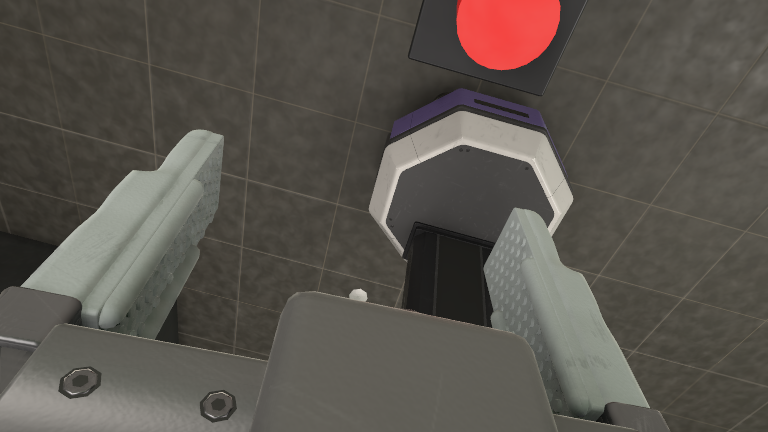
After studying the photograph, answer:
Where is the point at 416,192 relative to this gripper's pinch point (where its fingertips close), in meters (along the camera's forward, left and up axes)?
(1.010, -0.087, 0.055)

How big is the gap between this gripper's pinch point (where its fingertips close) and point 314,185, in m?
1.36

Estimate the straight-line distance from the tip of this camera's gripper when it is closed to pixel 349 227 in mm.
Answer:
1430

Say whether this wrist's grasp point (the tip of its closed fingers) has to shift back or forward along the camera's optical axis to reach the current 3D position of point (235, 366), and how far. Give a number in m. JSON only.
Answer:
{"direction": "back", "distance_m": 0.089}

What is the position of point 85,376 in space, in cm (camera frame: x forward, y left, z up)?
(6.2, 3.9, -2.1)

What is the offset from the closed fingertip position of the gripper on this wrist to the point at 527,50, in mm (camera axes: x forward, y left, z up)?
(93, -83, 85)

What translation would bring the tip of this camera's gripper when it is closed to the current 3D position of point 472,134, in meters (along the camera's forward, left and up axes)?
(0.919, -0.209, 0.183)

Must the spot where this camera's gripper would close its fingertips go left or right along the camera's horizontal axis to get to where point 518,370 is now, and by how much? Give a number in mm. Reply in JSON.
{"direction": "right", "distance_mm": 22}

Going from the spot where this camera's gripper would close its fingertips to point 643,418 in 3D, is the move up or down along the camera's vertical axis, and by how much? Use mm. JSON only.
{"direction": "down", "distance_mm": 43}

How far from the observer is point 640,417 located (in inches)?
3.68

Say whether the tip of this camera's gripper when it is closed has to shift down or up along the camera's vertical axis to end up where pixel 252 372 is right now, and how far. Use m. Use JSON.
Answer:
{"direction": "down", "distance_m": 0.026}

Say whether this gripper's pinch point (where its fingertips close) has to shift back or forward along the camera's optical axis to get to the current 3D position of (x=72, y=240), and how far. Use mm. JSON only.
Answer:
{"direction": "back", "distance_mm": 65}

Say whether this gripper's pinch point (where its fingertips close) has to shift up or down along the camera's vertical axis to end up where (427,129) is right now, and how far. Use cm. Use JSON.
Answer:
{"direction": "up", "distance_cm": 20.4}

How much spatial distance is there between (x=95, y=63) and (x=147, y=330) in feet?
5.02

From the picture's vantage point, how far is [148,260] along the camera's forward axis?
0.315ft

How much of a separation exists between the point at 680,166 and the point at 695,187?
90 millimetres

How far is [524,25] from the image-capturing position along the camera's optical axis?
244 mm

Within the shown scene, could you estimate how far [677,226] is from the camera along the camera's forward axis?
142.0 cm

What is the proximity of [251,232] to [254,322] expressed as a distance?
0.48 m

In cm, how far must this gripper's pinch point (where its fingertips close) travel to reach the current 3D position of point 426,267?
96.3
